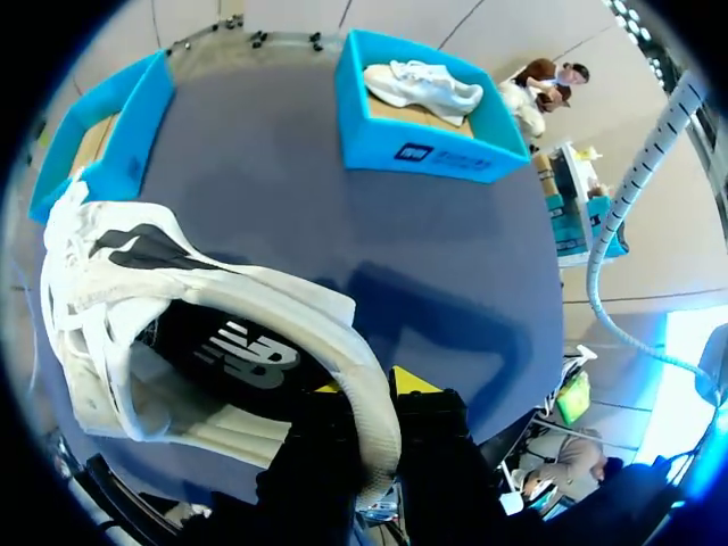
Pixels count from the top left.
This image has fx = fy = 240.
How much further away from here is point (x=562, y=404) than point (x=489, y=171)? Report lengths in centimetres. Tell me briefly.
The gap is 62.6 cm.
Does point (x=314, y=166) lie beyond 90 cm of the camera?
nope
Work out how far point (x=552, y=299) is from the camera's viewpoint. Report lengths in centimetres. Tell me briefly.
Roughly 59.8 cm.
